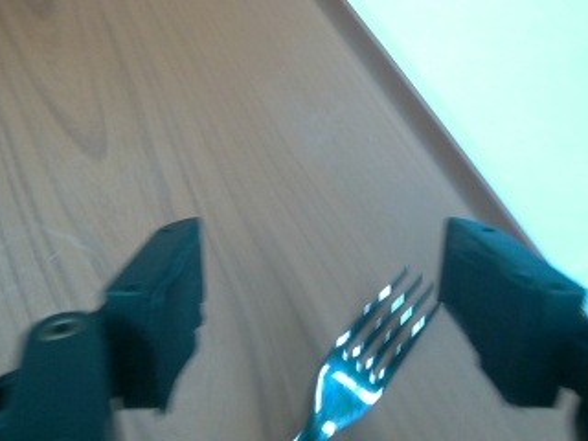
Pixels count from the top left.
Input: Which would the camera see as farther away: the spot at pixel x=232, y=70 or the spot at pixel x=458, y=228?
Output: the spot at pixel x=232, y=70
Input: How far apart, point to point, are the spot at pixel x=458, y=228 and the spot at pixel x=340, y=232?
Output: 0.089 m
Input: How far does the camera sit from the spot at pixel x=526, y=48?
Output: 0.226 m
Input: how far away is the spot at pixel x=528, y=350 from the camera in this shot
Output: 0.070 m
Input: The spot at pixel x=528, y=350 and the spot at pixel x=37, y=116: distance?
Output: 0.221 m
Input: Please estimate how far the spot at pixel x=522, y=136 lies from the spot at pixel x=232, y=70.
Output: 0.153 m
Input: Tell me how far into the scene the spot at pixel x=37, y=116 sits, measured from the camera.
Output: 0.194 m
